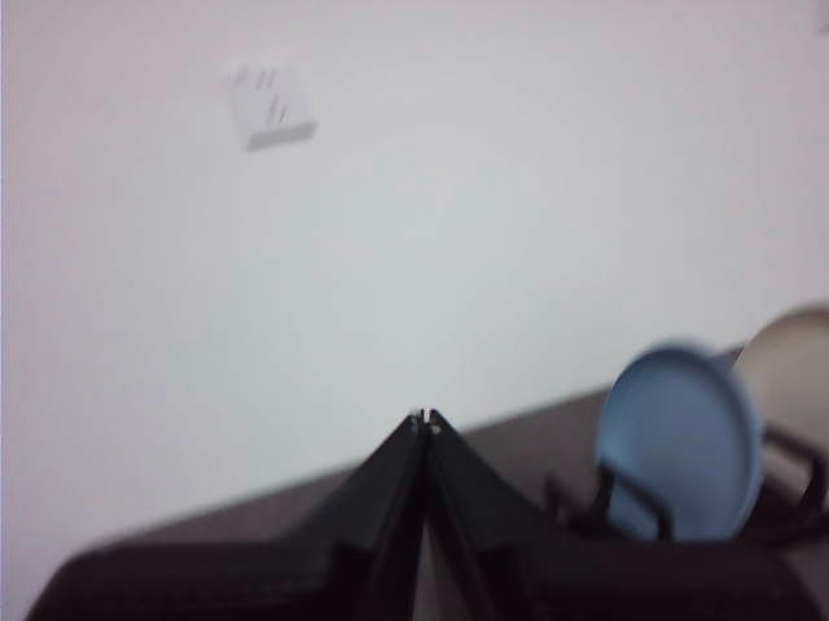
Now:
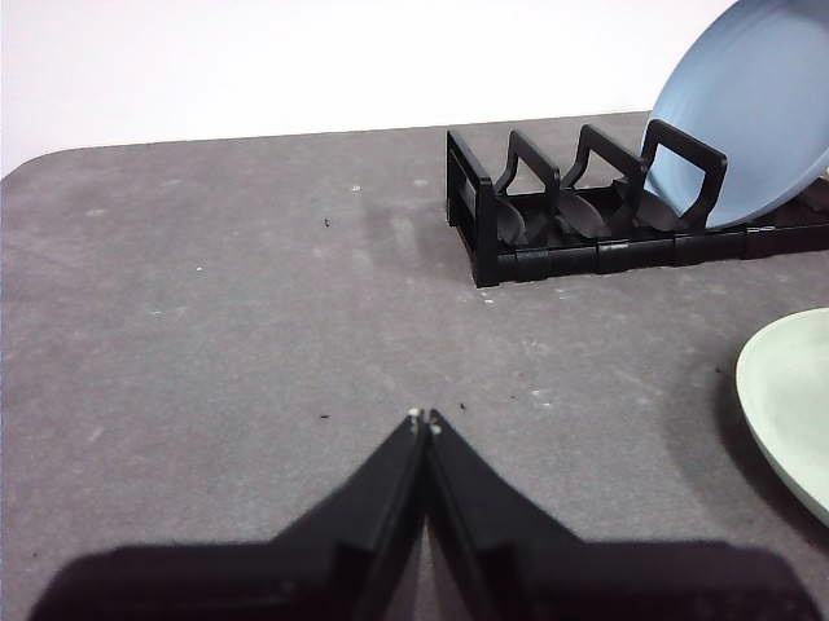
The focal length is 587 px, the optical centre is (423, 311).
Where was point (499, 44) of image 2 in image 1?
[457, 373]
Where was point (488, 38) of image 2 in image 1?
[447, 371]
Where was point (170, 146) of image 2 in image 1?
[189, 532]
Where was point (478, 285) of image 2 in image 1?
out of view
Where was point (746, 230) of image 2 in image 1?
hidden
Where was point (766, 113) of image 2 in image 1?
[686, 457]
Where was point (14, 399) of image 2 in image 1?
out of view
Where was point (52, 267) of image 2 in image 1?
out of view
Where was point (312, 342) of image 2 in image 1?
out of view
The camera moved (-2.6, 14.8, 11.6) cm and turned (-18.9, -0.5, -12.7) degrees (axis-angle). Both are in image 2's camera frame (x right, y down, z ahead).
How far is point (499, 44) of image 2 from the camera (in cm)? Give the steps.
Same point in image 1: (457, 373)
Lens distortion: small
Corrected for the turn = (457, 373) rotated by (18.9, 0.5, 12.7) degrees = (470, 185)
Parallax in y = 185 - 44 = 141 px
Pixels from centre = 185 - 311 = -126 px
Depth = (focal length × move down - pixels from centre × move ahead) / parallax = (587 × 14.8 - (-126) × 11.6) / 141 = (8687.6 - (-1461.6)) / 141 = 10149.2 / 141 = 72.0 cm
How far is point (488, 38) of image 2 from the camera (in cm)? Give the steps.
Same point in image 1: (447, 371)
Lens distortion: small
Corrected for the turn = (447, 371) rotated by (18.9, 0.5, 12.7) degrees = (460, 181)
Parallax in y = 181 - 38 = 143 px
Pixels from centre = 181 - 311 = -130 px
Depth = (focal length × move down - pixels from centre × move ahead) / parallax = (587 × 14.8 - (-130) × 11.6) / 143 = (8687.6 - (-1508)) / 143 = 10195.6 / 143 = 71.3 cm
